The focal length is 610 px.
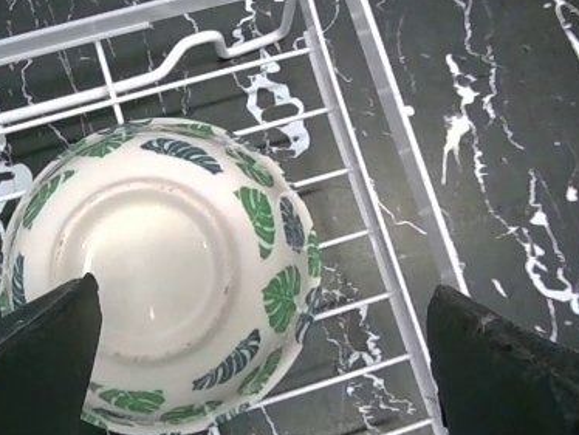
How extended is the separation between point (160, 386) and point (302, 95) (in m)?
0.160

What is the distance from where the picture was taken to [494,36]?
0.305 metres

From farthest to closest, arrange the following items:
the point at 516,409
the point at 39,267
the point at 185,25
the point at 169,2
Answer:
the point at 185,25, the point at 169,2, the point at 39,267, the point at 516,409

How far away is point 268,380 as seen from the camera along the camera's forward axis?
8.66 inches

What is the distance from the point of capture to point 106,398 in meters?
0.190

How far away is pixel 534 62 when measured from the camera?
0.306m

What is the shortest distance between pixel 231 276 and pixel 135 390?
46mm

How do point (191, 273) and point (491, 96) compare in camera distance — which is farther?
point (491, 96)

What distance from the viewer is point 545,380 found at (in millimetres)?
89

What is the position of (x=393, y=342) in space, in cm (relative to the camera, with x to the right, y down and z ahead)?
(4.9, 5.9, 28.5)

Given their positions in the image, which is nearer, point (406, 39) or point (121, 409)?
point (121, 409)

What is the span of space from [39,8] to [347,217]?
17.6 cm

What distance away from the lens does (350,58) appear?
296 mm

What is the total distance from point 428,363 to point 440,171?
105 millimetres

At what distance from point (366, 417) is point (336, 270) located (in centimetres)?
6.9

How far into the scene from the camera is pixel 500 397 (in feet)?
0.334

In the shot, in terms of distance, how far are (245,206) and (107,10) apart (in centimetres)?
15.2

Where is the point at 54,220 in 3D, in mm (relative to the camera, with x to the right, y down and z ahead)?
(-74, 1, 188)

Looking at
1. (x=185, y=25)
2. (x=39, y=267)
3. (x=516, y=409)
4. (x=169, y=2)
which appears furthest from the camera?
(x=185, y=25)

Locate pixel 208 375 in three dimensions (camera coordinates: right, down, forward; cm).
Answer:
(-2.6, 5.0, 19.1)

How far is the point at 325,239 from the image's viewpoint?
28.7cm

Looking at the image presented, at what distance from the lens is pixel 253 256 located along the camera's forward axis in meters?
0.194

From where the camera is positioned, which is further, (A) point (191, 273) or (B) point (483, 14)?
(B) point (483, 14)
